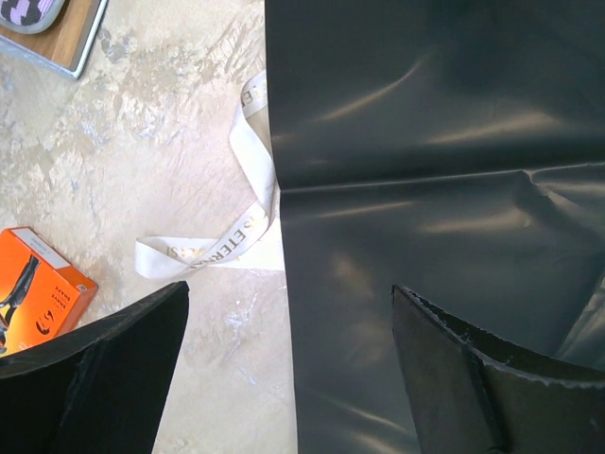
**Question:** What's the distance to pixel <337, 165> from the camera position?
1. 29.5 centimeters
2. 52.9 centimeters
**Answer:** 1.

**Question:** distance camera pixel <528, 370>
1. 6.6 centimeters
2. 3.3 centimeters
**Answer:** 1.

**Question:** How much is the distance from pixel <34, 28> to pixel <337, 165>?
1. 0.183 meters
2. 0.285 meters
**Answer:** 2.

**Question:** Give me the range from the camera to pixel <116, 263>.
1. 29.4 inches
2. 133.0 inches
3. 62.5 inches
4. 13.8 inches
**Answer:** 4.

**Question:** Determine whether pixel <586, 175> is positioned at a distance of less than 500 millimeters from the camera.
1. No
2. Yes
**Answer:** 2.

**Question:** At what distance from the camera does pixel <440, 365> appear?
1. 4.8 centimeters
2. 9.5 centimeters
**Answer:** 2.

